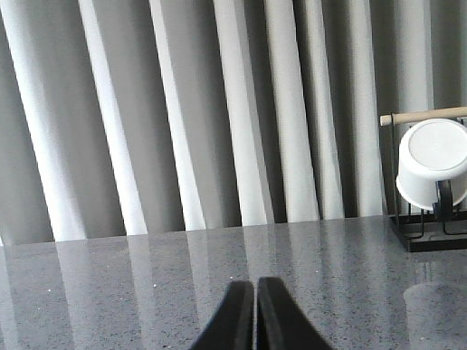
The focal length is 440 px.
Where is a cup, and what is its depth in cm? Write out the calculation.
Position in the image: (438, 146)
Edges: (425, 209), (445, 120)
Span in pixels = sqrt((445 - 425)^2 + (209 - 120)^2) = 91 px
Actual span: about 11.8 cm
Depth = focal length * actual span / span in pixels = 440 * 11.8 / 91 = 57.1 cm
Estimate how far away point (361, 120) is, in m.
0.755
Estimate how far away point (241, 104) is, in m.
0.773
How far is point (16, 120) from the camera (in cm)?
84.9
